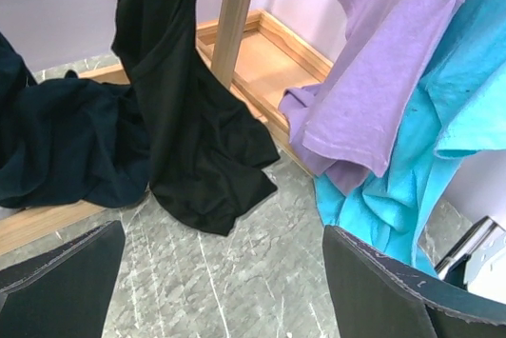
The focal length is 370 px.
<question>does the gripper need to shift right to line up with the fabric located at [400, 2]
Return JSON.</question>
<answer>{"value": true}</answer>
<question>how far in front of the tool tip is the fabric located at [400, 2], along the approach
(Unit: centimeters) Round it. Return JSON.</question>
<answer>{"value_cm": 25}</answer>
